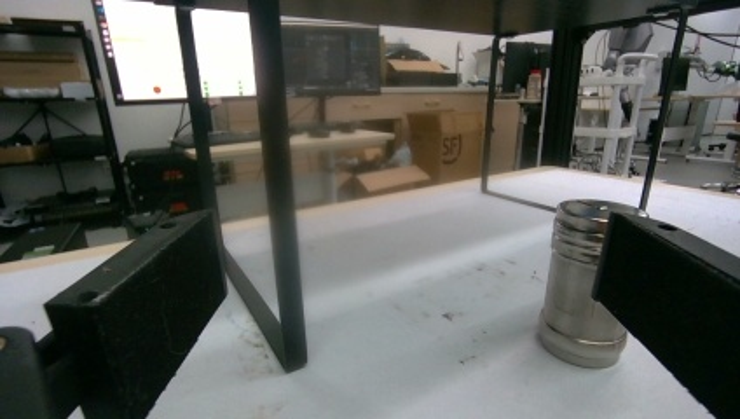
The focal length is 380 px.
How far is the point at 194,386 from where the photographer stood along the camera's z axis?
0.186 meters

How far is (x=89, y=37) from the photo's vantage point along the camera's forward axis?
223.9cm

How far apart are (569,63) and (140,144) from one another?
266.4 cm

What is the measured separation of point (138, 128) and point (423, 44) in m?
2.310

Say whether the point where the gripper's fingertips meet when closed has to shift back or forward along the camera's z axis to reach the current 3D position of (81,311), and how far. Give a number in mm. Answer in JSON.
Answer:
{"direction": "back", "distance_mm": 60}

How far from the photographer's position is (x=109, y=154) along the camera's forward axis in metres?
2.384

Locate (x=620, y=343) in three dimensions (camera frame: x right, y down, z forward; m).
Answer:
(0.127, 0.068, 0.191)

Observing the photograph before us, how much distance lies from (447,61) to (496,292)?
341.1cm

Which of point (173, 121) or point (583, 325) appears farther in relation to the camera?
point (173, 121)

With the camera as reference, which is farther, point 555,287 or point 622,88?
point 622,88

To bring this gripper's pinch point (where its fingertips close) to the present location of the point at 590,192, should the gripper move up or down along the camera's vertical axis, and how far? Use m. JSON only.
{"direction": "up", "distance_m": 0.032}

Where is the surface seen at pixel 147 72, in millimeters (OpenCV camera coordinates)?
(-817, -505, 1377)

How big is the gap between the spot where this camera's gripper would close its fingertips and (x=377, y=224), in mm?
299

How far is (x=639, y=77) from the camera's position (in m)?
2.371

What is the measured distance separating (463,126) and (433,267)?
8.527 ft

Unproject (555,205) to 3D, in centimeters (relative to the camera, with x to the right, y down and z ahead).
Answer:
(22.9, -0.6, 46.7)

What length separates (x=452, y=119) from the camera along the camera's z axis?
265.3 centimetres

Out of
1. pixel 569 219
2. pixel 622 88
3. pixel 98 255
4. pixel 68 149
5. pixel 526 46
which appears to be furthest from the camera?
pixel 526 46

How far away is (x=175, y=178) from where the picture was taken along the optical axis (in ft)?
7.960

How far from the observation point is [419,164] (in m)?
2.785

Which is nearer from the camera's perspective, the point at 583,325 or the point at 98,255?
the point at 583,325

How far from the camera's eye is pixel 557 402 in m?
0.173

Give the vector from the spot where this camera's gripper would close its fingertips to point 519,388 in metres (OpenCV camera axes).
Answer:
(0.062, 0.079, 0.068)

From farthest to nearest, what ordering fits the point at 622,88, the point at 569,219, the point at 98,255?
the point at 622,88 > the point at 98,255 > the point at 569,219

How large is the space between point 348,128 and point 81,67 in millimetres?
1875

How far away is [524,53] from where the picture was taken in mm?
2770

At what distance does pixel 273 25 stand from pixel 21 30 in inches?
112.70
